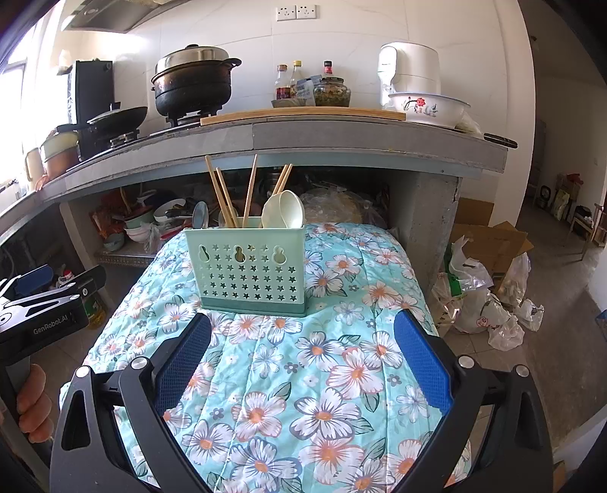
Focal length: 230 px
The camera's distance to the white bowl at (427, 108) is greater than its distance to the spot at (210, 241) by 7.1 cm.
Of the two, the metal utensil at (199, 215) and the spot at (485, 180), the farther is the spot at (485, 180).
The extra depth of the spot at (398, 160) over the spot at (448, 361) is 39.4 cm.
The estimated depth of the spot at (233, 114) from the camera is 42.0 cm.
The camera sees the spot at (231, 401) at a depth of 23.9 cm.
